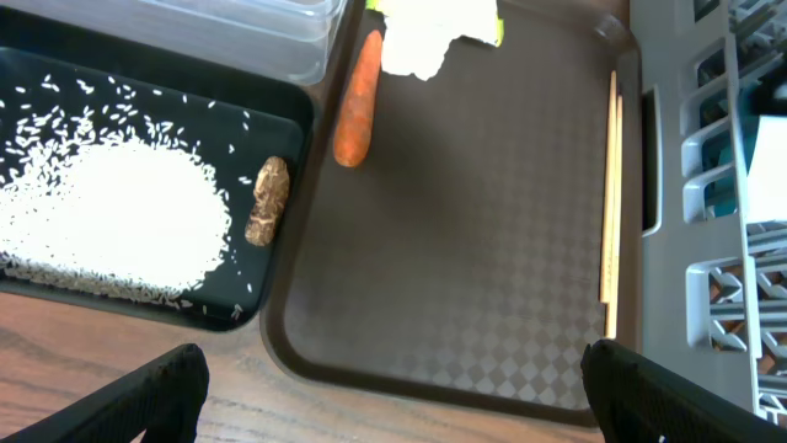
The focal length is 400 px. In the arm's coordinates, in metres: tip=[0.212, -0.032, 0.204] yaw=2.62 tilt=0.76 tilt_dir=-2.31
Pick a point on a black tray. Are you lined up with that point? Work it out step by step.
Black tray: pixel (438, 308)
Going straight down, the gripper lands at: (337, 346)
Error right in the picture: about 0.078 m
Error up in the picture: about 0.030 m
Picture right, in the arm's axes = (cos(yaw), sin(yaw)) = (cos(2.62), sin(2.62)) = (-0.867, 0.498)
Picture up, in the arm's axes = (-sin(yaw), cos(yaw)) = (-0.498, -0.867)
Move = error right * picture right + error up * picture up = 0.078 * (-0.867, 0.498) + 0.030 * (-0.498, -0.867) = (-0.083, 0.013) m
Goal = tip + move = (0.212, -0.032) + (-0.083, 0.013) = (0.129, -0.019) m
Length of the move = sqrt((-0.083)^2 + 0.013^2) = 0.084 m
Lined up (within 0.02 m)? 0.084 >= 0.02, so no
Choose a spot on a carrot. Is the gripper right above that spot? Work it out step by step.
Carrot: pixel (357, 115)
Going straight down, the gripper lands at: (337, 346)
Error right in the picture: about 0.007 m
Error up in the picture: about 0.189 m
Picture right, in the arm's axes = (cos(yaw), sin(yaw)) = (cos(2.62), sin(2.62)) = (-0.867, 0.498)
Picture up, in the arm's axes = (-sin(yaw), cos(yaw)) = (-0.498, -0.867)
Move = error right * picture right + error up * picture up = 0.007 * (-0.867, 0.498) + 0.189 * (-0.498, -0.867) = (-0.100, -0.160) m
Goal = tip + move = (0.212, -0.032) + (-0.100, -0.160) = (0.112, -0.192) m
Length of the move = sqrt((-0.100)^2 + (-0.160)^2) = 0.189 m
Lined up (within 0.02 m)? 0.189 >= 0.02, so no
